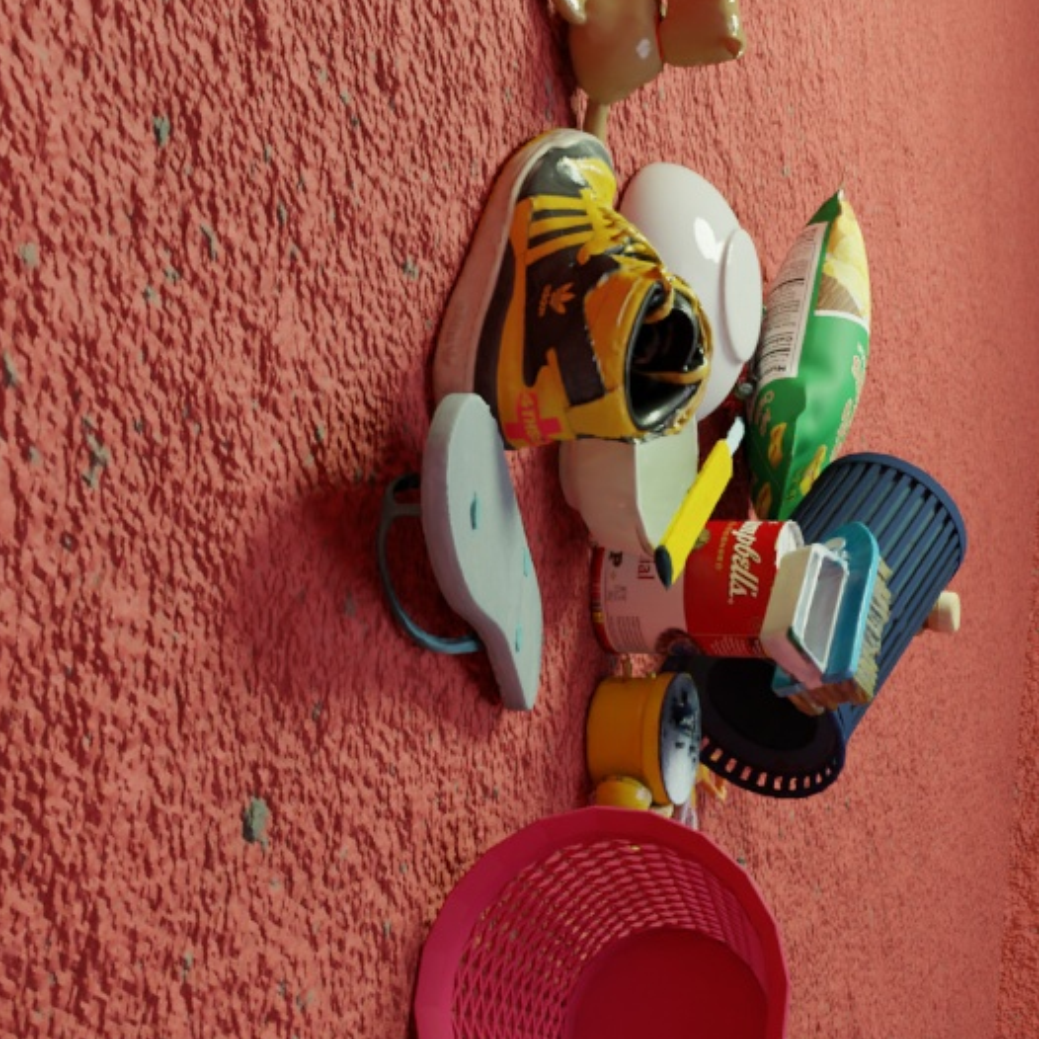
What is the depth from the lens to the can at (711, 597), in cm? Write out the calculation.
Opposite edges: (594, 578), (774, 585)
True size across the view ~ 11.3 cm
Size in pixels = sqrt((774 - 594)**2 + (585 - 578)**2) = 180 px
Focal length ~ 1810 px
Depth = focal length * true size / size in pixels = 1810 * 11.3 / 180 = 113.6 cm
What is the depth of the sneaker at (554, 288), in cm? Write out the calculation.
Opposite edges: (568, 127), (568, 441)
True size across the view ~ 16.5 cm
Size in pixels = 441 - 127 = 314 px
Depth = focal length * true size / size in pixels = 1810 * 16.5 / 314 = 95.1 cm
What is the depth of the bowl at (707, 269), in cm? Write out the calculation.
Opposite edges: (647, 164), (729, 396)
True size across the view ~ 16.3 cm
Size in pixels = sqrt((729 - 647)**2 + (396 - 164)**2) = 246 px
Depth = focal length * true size / size in pixels = 1810 * 16.3 / 246 = 119.9 cm
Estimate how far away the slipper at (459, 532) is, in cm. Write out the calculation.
Opposite edges: (441, 398), (519, 710)
True size across the view ~ 15.7 cm
Size in pixels = sqrt((519 - 441)**2 + (710 - 398)**2) = 322 px
Depth = focal length * true size / size in pixels = 1810 * 15.7 / 322 = 88.3 cm
